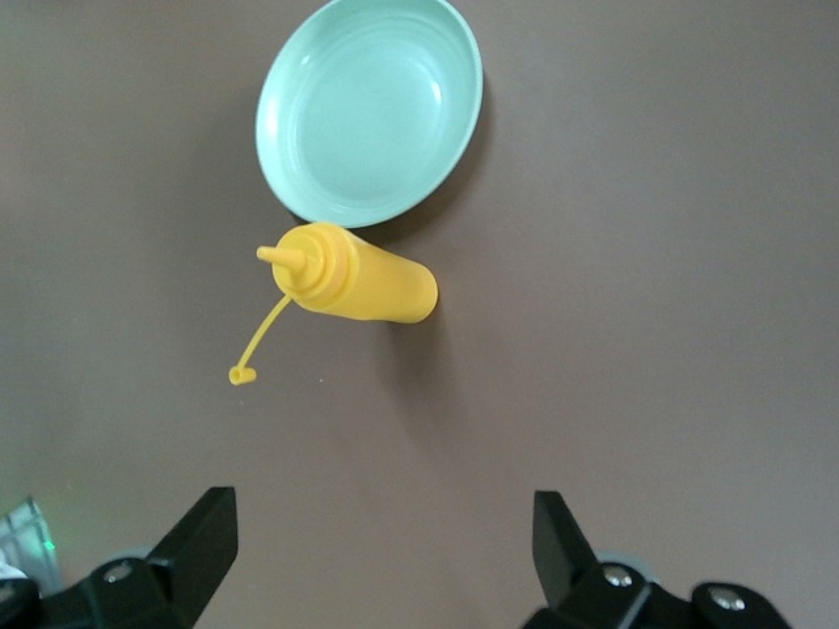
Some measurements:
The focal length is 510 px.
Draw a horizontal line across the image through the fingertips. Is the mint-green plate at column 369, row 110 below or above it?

above

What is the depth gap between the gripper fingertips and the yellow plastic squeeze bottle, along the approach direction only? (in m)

0.097 meters

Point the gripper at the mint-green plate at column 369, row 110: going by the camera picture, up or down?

up

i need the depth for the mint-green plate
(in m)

0.424 meters

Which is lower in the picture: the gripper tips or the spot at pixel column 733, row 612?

the spot at pixel column 733, row 612

